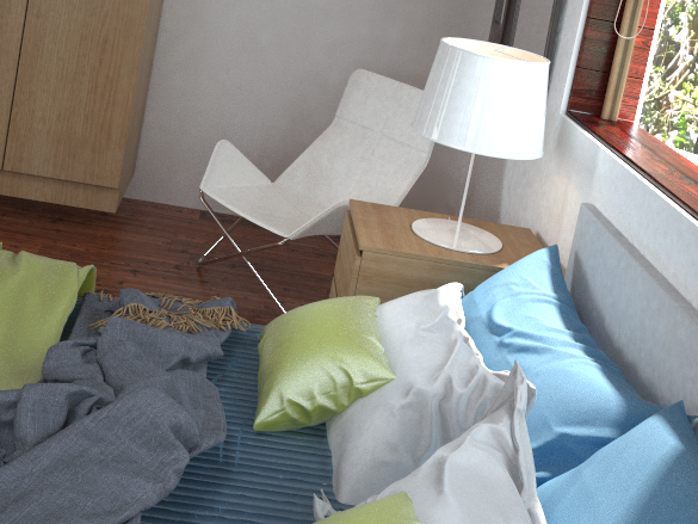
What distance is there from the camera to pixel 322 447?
2.41 meters

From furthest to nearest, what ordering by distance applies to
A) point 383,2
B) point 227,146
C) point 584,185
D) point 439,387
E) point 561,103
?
point 383,2, point 227,146, point 561,103, point 584,185, point 439,387

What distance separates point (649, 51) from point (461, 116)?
623 millimetres

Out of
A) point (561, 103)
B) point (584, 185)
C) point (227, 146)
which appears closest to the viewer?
point (584, 185)

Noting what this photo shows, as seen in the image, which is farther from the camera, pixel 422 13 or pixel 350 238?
pixel 422 13

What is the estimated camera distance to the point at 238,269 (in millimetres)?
4091

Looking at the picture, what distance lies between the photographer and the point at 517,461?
6.52 feet

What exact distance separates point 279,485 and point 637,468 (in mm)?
696

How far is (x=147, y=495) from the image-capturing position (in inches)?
74.1

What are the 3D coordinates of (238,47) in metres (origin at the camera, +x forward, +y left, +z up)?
(4.41, 0.48, 0.91)

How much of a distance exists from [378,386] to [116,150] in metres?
1.94

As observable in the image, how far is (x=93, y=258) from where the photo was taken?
3912 mm

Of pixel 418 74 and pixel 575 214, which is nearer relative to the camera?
pixel 575 214

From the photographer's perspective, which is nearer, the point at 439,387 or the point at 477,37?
the point at 439,387

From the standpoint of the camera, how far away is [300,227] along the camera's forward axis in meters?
3.53

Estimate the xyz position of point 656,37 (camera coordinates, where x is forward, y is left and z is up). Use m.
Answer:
(3.02, -0.91, 0.65)

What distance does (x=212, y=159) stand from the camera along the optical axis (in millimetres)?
3894

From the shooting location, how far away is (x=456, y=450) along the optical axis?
195 cm

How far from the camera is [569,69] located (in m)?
3.35

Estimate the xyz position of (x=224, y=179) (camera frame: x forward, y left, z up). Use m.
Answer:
(3.92, 0.46, 0.30)

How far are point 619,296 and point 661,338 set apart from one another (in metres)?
0.27

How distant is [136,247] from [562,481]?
2.36 meters

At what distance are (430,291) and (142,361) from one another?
2.65 ft
